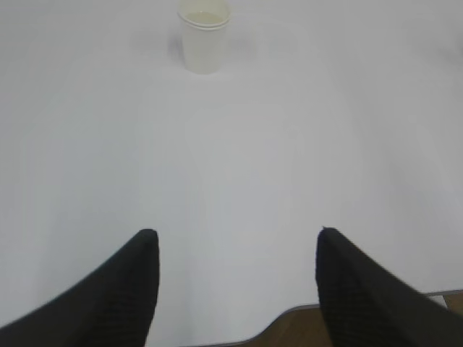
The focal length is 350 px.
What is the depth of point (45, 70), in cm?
49.4
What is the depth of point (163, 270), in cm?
34.8
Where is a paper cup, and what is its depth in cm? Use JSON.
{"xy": [205, 37], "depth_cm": 45.7}
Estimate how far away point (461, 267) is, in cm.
38.4
